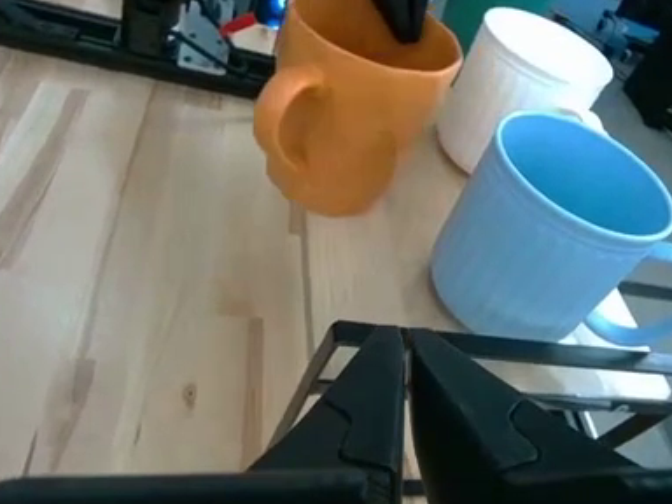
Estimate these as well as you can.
Not the length, the width: how wide is the faceted orange mug near <352, 97>?
1. 7.6 centimeters 2. 4.6 centimeters 3. 2.8 centimeters
1

Can you tell how far the white mug near <534, 70> is from the camera?
1. 31.8 centimeters 2. 54.3 centimeters 3. 18.6 centimeters
1

Give an estimate of the overall length of the faceted orange mug near <352, 97>.
1. 10.7 centimeters 2. 7.4 centimeters 3. 5.1 centimeters
1

how far away is the light blue cup from the camera in this shot
1. 41.5 centimeters 2. 11.5 centimeters 3. 78.7 centimeters 4. 21.9 centimeters
4

